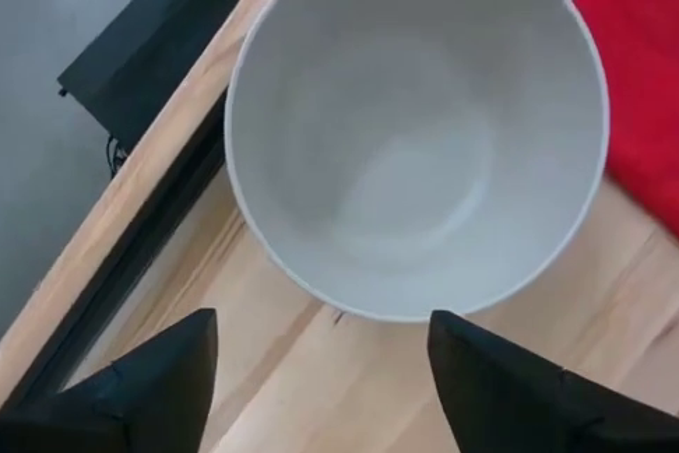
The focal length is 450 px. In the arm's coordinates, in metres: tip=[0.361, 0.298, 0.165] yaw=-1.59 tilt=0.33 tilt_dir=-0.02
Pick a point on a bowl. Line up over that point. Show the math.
Bowl: pixel (418, 106)
Spot straight below the gripper: (314, 295)
Error right in the picture: about 0.063 m
Error up in the picture: about 0.101 m
Picture right, in the arm's axes = (cos(yaw), sin(yaw)) = (cos(-1.59), sin(-1.59)) = (-0.019, -1.000)
Picture up, in the arm's axes = (-sin(yaw), cos(yaw)) = (1.000, -0.019)
Move = error right * picture right + error up * picture up = 0.063 * (-0.019, -1.000) + 0.101 * (1.000, -0.019) = (0.100, -0.065) m
Goal = tip + move = (0.361, 0.298) + (0.100, -0.065) = (0.461, 0.233) m
Distance to move = sqrt(0.100^2 + (-0.065)^2) = 0.119 m
Lined up before moving (within 0.02 m)? 0.119 >= 0.02, so no
